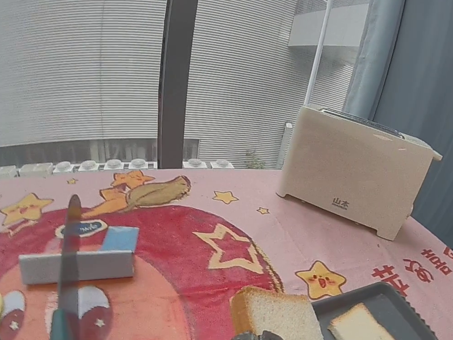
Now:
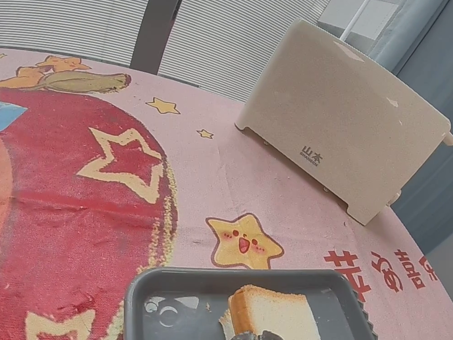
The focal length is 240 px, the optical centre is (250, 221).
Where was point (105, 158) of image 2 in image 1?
[217, 252]
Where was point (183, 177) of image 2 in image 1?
[268, 249]
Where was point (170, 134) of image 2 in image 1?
[242, 219]
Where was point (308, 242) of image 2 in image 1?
[358, 268]
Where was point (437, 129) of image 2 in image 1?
[424, 155]
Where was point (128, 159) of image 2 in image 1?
[230, 248]
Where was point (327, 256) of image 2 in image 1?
[374, 273]
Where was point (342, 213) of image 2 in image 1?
[374, 237]
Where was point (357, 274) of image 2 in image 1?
[397, 279]
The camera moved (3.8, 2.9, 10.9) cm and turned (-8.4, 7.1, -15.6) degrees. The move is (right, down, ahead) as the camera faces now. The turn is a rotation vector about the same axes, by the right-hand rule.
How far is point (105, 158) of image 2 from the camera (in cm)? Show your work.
Match in image 1: (217, 252)
Lens distortion: too large to triangulate
Depth ≈ 16.8 cm
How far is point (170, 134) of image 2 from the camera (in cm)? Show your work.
Match in image 1: (242, 219)
Lens distortion: too large to triangulate
Depth ≈ 23.5 cm
